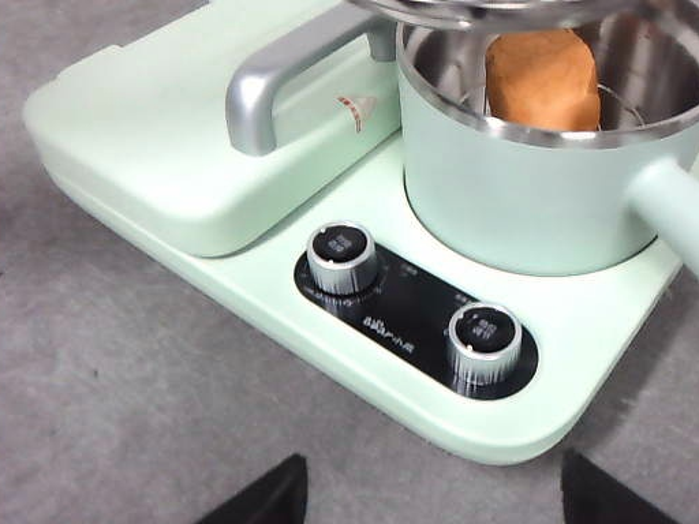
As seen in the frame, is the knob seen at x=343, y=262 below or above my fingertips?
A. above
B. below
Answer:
A
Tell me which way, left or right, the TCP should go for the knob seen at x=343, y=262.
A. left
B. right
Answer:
A
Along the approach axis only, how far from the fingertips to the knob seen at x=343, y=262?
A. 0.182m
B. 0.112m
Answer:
A
